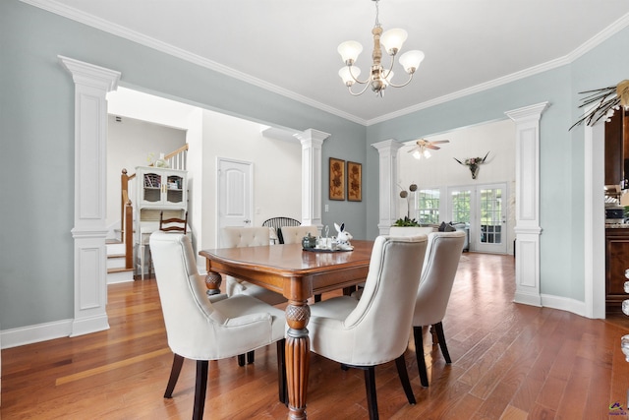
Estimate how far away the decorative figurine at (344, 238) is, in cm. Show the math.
Edge pixels: (342, 222), (344, 249)
Real size ~ 21.4 cm
Apparent size = sqrt((344 - 342)**2 + (249 - 222)**2) = 27 px
Focal length ~ 290 px
Distance from the camera = focal length * real size / apparent size = 290 * 21.4 / 27 = 229.9 cm
